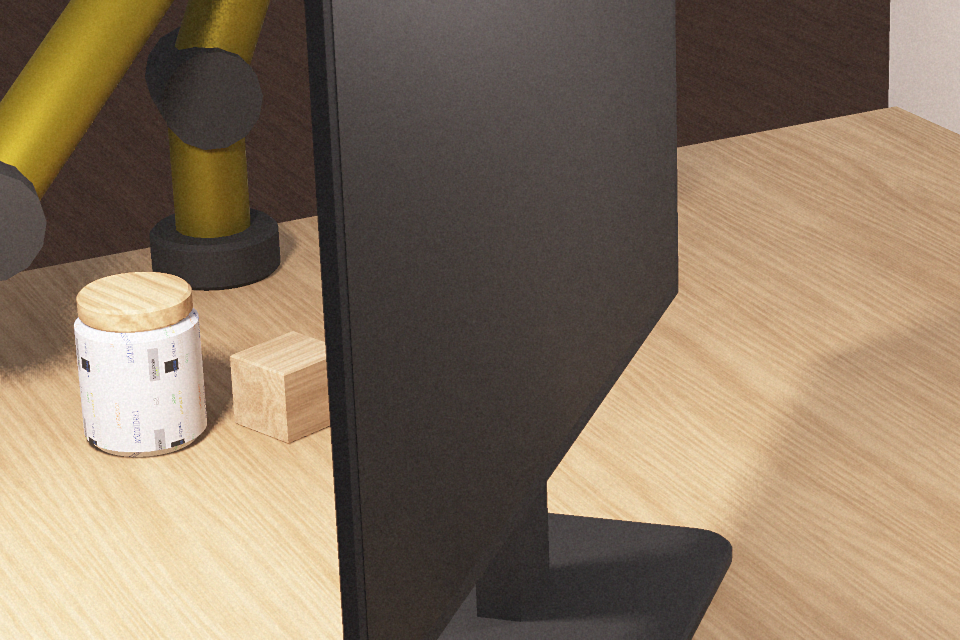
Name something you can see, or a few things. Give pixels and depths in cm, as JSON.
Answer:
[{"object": "block", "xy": [282, 387], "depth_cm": 176.7}]

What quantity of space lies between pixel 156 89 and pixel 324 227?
33.97 inches

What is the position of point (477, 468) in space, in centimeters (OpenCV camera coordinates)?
(-0.1, 7.3, 139.0)

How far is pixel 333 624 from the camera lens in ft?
5.086

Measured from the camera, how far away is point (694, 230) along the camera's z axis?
83.68 inches

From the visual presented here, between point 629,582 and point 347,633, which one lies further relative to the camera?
point 629,582

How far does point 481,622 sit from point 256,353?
0.339 m

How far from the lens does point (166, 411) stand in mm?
1759

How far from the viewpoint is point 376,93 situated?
1207 millimetres

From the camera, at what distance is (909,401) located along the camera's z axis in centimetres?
180.8

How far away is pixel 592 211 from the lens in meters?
1.559

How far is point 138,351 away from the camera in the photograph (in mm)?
1739

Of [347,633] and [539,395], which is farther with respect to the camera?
[539,395]

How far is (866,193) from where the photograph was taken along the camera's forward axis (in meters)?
2.190

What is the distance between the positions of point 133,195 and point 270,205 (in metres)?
0.254

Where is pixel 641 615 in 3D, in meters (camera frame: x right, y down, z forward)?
(0.087, 0.160, 1.525)

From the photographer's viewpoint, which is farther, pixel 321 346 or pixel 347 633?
pixel 321 346

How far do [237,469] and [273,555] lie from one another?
12.7cm
